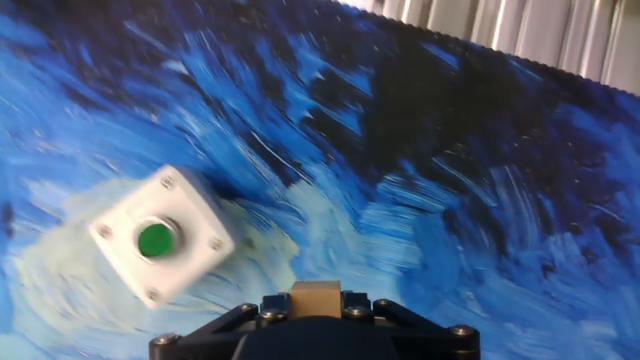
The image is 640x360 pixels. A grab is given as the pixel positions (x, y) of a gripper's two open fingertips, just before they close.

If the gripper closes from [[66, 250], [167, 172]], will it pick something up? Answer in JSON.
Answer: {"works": false, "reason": "finger_hits_object"}

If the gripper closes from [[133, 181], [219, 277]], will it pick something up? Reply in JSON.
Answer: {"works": true}

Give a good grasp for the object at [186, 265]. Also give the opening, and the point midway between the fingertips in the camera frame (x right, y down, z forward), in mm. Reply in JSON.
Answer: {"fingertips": [[133, 185], [202, 287]], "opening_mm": 85, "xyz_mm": [-108, 43, 316]}

